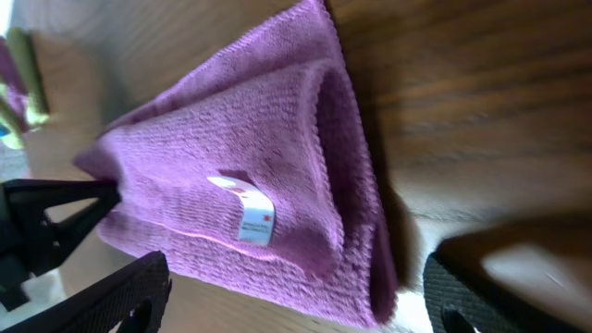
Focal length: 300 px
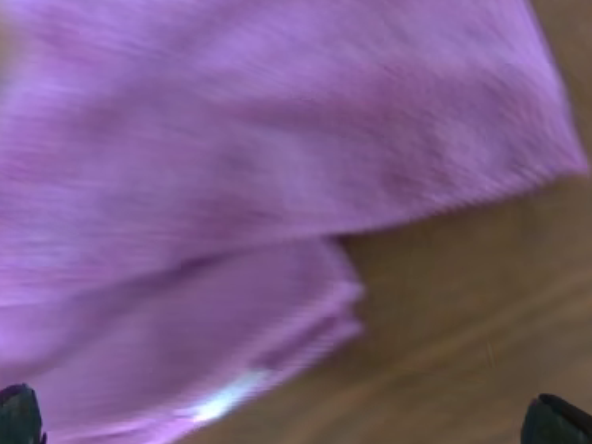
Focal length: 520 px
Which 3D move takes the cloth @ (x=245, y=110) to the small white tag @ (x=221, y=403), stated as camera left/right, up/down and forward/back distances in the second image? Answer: 5 mm to the left, 88 mm down, 20 mm back
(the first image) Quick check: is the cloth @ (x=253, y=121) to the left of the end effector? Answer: Yes
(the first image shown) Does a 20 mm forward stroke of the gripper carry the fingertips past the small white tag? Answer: No
